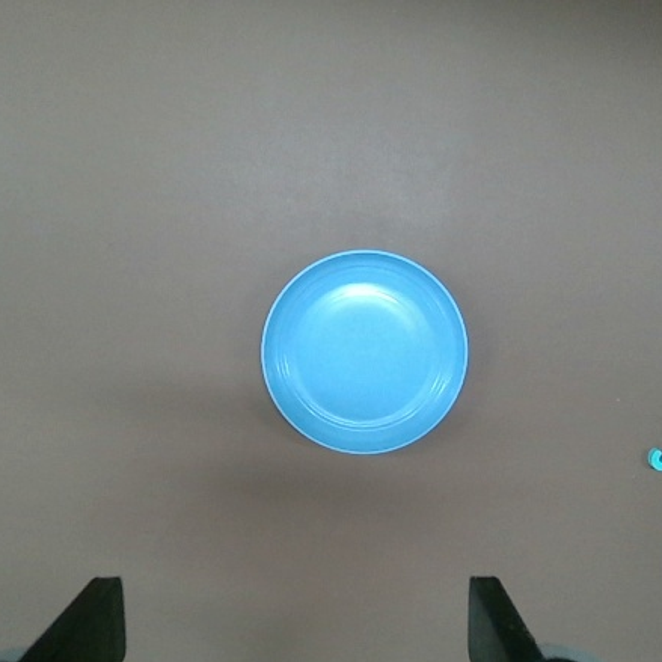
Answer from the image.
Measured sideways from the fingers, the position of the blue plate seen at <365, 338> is 40 mm to the right.
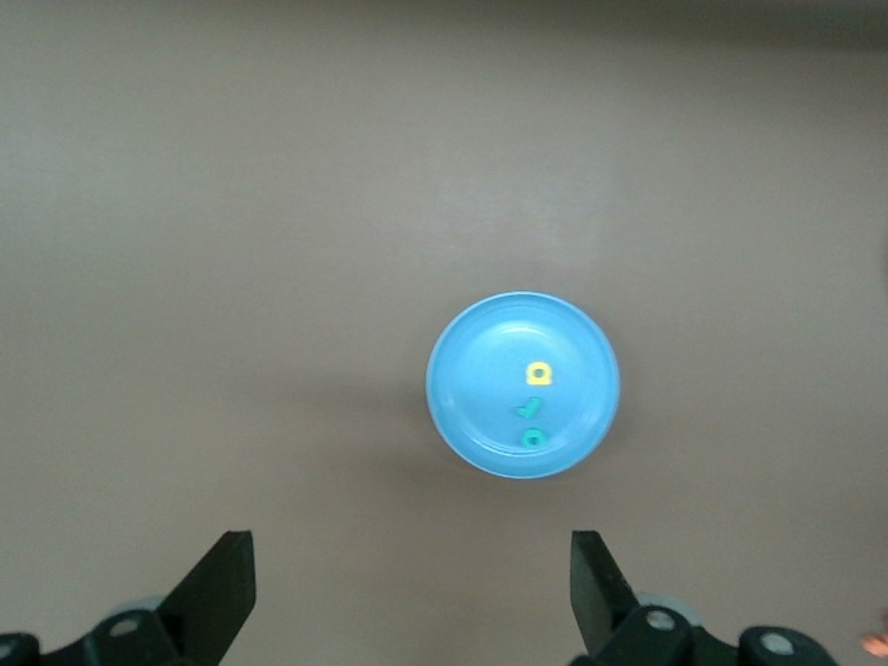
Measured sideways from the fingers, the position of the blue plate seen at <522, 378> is 89 mm to the right.
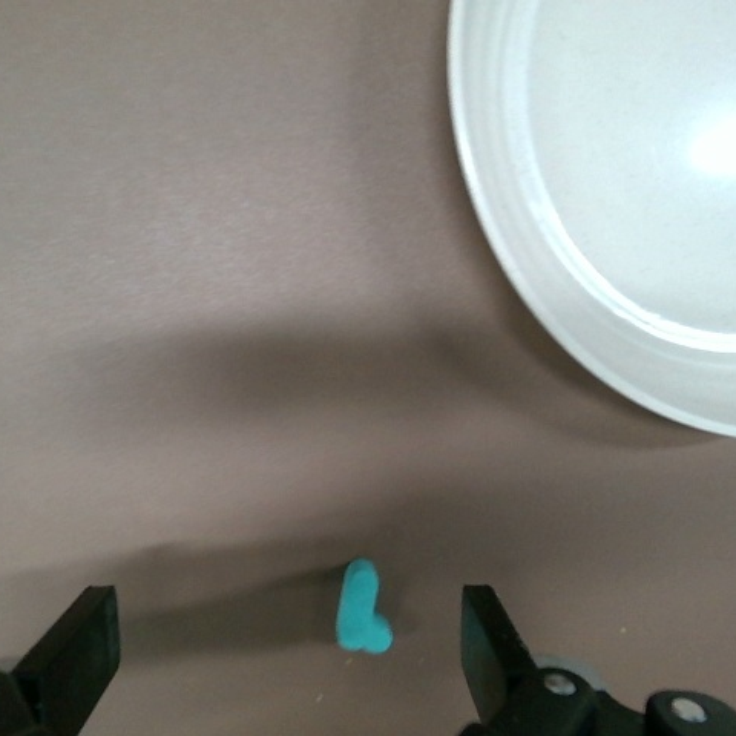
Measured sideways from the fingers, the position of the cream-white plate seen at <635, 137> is 101 mm to the right.
